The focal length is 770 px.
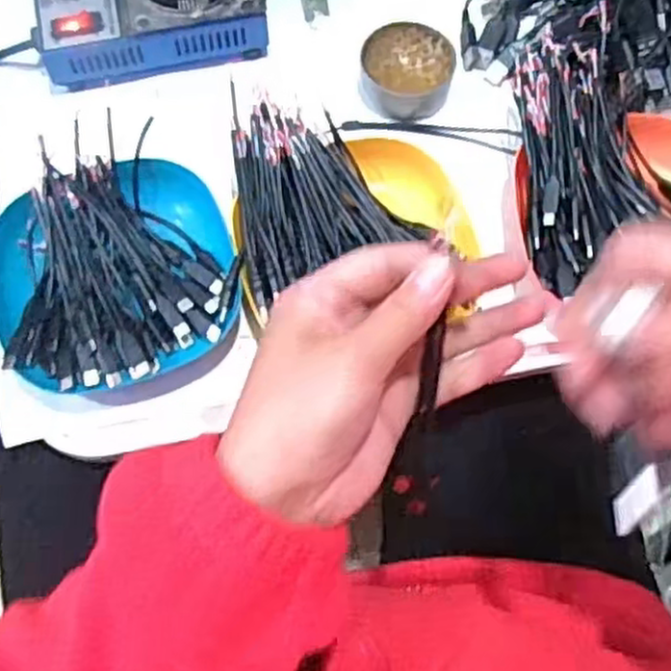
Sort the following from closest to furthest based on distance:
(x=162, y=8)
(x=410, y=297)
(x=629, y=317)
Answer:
1. (x=629, y=317)
2. (x=410, y=297)
3. (x=162, y=8)

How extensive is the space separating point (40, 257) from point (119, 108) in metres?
0.104

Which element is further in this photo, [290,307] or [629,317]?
[290,307]

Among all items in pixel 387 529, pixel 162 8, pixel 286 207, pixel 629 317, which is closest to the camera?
pixel 629 317

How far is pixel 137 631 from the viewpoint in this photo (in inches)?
10.91

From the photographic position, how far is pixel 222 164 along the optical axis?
459 millimetres

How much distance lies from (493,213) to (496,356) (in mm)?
188

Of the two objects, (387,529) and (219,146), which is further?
(387,529)

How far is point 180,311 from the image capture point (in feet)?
1.456

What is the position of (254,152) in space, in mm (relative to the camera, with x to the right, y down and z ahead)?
(-49, -110, 456)

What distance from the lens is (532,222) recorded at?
45.4cm

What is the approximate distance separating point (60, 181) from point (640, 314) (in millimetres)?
342

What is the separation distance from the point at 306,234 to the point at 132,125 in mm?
127

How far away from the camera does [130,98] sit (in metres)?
0.455

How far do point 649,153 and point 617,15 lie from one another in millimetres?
98

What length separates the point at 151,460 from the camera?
302mm

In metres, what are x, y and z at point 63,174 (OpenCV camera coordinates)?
(-0.164, -0.097, 0.457)

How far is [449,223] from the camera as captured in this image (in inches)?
18.13

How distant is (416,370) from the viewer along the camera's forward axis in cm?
33.4

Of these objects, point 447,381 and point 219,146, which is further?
point 219,146

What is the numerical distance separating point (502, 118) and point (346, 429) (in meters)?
0.307

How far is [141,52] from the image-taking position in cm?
50.4

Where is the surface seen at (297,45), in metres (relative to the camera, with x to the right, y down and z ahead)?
(-0.027, -0.207, 0.535)
